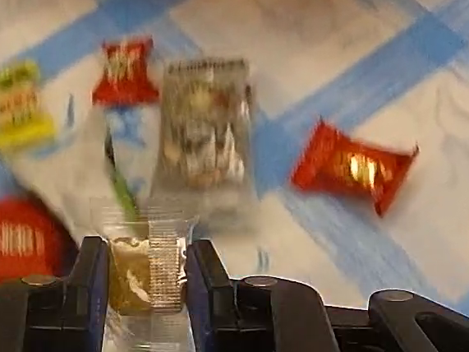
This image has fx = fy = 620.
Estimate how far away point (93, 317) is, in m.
0.093
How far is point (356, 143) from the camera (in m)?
0.250
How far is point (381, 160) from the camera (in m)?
0.244
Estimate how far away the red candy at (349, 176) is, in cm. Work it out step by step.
Real size ≈ 2.5 cm
Opposite edges: (343, 198), (361, 140)
Apparent size = √((361 − 343)² + (198 − 140)²) = 61 px
Distance = focal length × real size ÷ apparent size = 620 × 2.5 ÷ 61 = 25.4 cm
